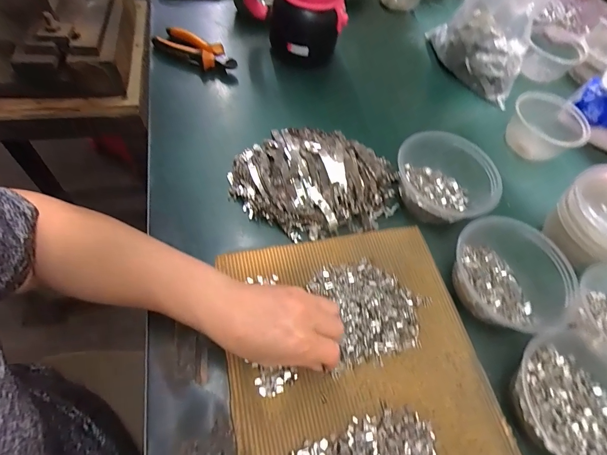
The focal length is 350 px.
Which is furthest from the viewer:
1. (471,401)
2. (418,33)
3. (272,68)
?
(418,33)

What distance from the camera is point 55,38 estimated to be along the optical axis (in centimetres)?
45.4

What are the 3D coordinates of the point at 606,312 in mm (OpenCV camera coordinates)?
(369, 104, 426)

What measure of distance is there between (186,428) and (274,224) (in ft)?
0.765

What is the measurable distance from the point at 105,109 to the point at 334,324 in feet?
1.506

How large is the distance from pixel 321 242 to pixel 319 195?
58 millimetres

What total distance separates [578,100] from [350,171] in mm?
457

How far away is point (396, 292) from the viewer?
399 millimetres

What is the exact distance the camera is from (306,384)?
34.4cm

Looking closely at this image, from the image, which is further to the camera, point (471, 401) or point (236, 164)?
point (236, 164)

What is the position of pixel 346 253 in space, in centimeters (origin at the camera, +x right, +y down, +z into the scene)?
(5.2, 3.2, 42.3)

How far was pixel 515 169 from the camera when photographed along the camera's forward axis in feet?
2.195

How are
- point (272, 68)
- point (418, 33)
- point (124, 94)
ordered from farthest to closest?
point (418, 33)
point (272, 68)
point (124, 94)

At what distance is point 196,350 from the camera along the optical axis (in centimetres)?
35.1

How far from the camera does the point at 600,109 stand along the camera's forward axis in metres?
0.575

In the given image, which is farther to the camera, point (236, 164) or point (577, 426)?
point (236, 164)

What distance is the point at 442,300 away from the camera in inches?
16.17

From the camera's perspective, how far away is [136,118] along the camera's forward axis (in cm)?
53.7

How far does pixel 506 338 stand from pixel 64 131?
26.23 inches

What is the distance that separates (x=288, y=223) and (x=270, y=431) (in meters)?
0.224

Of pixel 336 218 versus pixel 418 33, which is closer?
pixel 336 218

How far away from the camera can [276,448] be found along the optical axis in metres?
0.313

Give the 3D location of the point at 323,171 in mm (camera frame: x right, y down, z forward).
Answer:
(24, -70, 438)
